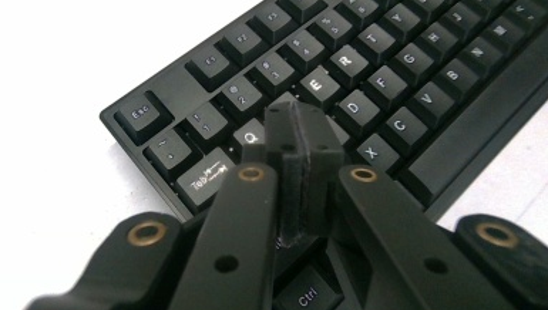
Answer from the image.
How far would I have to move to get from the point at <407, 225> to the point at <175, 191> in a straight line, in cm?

8.8 centimeters

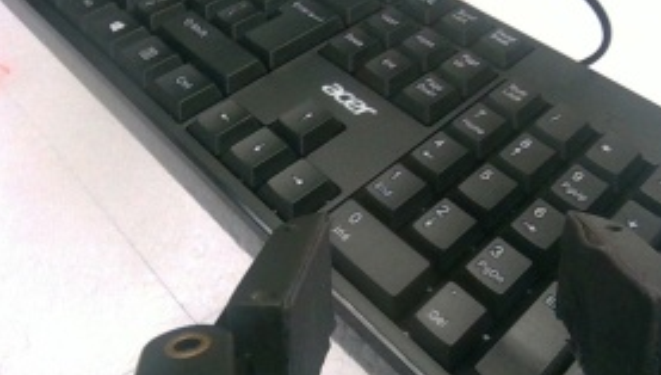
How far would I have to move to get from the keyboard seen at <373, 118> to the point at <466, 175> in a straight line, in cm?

3.8 centimeters

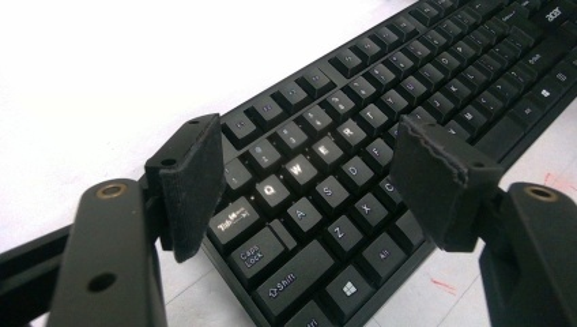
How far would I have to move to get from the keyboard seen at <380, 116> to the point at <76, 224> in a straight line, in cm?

15.3 centimeters

